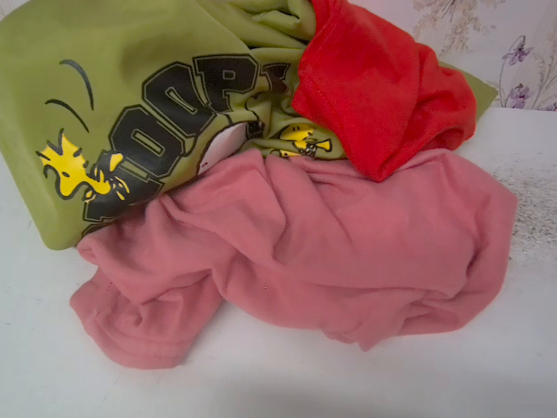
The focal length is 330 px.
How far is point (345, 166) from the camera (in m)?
0.229
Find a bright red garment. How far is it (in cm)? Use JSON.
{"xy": [375, 91], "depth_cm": 21.4}
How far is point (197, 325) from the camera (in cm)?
18.1
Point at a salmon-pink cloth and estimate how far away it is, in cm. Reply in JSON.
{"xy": [342, 254], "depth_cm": 19.4}
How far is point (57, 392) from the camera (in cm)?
17.7
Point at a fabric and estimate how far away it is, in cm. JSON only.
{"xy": [117, 72], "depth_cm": 16.3}
